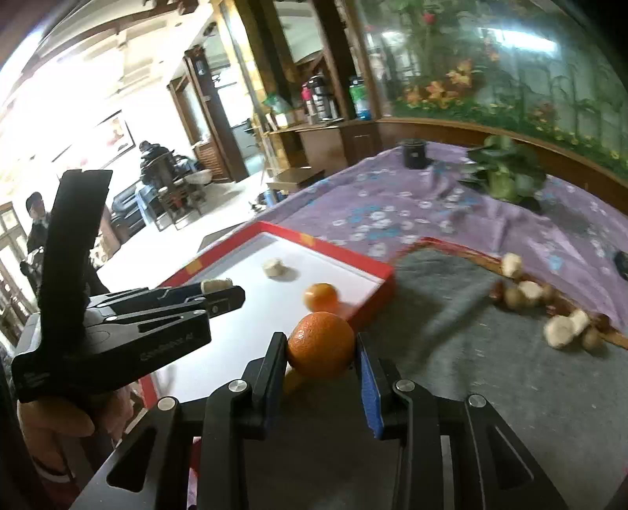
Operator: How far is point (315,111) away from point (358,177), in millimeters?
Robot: 1477 mm
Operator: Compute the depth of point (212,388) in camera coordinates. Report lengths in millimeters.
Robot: 193 mm
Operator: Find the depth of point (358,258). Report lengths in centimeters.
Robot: 25.9 cm
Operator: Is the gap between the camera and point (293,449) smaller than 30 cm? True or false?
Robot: True
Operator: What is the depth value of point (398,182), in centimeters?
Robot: 44.3 cm
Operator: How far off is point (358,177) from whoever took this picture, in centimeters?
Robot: 48.9 cm
